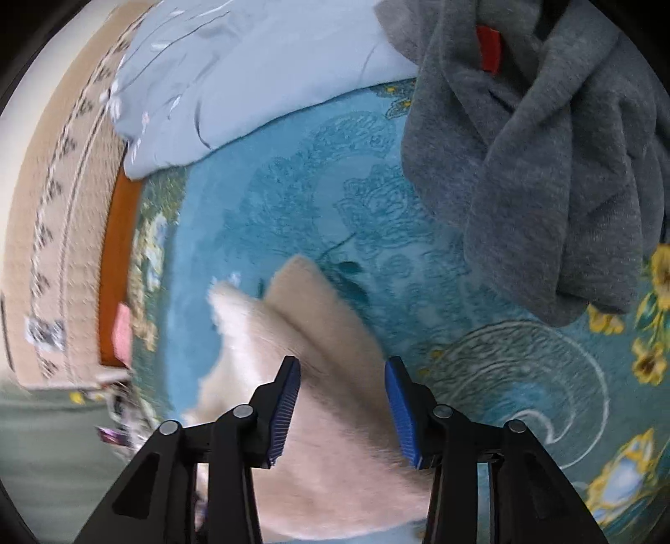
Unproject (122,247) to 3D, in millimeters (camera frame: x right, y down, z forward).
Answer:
(-786, -171, 675)

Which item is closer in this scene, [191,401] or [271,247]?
[271,247]

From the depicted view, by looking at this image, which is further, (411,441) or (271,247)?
(271,247)

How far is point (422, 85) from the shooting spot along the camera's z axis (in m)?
0.080

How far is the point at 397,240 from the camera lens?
0.172 meters

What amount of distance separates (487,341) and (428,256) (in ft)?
0.217

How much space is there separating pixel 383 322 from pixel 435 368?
0.159ft

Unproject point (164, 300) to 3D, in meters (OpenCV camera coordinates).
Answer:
(-0.364, 0.012, 0.449)

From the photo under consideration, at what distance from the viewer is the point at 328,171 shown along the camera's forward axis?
0.209 meters

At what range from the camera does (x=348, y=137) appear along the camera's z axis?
0.197 meters

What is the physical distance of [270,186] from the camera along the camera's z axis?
25.4cm

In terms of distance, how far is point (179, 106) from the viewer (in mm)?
353

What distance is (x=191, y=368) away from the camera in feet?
1.193

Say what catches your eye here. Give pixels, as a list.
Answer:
- beige quilted headboard (54, 218)

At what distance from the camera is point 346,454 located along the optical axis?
0.135 metres

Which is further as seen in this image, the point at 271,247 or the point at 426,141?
the point at 271,247

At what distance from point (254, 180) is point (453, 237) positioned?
0.234 meters

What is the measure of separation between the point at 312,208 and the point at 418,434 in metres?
0.197
